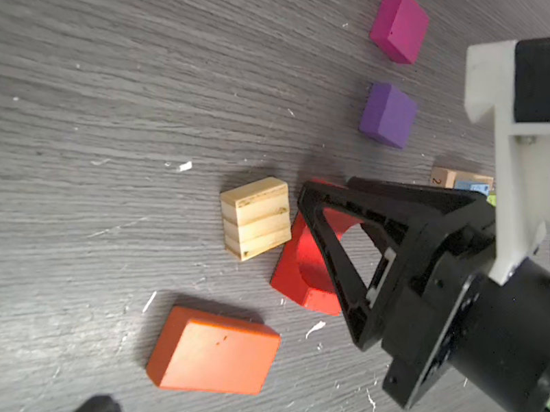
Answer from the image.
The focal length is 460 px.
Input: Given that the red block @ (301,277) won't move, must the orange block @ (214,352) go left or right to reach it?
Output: Right.
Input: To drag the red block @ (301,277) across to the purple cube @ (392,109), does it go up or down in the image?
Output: Up.
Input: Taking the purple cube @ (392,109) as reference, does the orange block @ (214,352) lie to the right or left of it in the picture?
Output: Left.
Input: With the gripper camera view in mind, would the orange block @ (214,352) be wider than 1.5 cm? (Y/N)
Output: Y.
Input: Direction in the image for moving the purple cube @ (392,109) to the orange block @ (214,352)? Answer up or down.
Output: Down.
